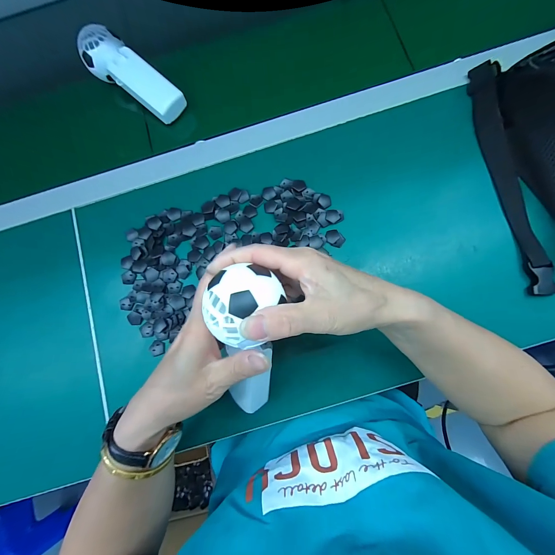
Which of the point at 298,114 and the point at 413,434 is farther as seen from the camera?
the point at 298,114

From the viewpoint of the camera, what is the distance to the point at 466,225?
0.32m

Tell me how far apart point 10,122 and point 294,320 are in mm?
971

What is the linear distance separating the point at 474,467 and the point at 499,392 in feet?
0.22

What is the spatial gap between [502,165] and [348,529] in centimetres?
42.4

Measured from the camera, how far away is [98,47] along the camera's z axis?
13.94 inches

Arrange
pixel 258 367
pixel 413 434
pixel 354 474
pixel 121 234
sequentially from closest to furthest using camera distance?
pixel 258 367
pixel 354 474
pixel 413 434
pixel 121 234

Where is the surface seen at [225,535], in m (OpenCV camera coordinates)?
(-0.039, 0.193, 0.190)

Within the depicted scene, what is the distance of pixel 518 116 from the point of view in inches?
12.51

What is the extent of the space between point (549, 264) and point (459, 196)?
0.418 ft

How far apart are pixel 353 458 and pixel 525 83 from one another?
1.518 feet

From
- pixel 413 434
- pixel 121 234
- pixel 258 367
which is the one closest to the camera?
pixel 258 367

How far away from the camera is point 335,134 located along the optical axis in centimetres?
35.7

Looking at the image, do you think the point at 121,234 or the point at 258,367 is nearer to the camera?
the point at 258,367

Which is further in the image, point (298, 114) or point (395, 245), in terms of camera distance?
point (298, 114)

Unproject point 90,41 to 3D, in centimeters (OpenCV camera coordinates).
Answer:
(-25.8, -32.5, 35.0)

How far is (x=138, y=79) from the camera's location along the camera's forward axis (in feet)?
1.17

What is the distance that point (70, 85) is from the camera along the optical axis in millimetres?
776

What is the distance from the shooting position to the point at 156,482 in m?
0.25

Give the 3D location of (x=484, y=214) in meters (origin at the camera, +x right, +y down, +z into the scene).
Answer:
(0.262, -0.080, 0.321)

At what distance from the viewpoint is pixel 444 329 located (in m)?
0.20

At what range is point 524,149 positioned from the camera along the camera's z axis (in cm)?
31.8

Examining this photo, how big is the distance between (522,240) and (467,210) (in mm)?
71
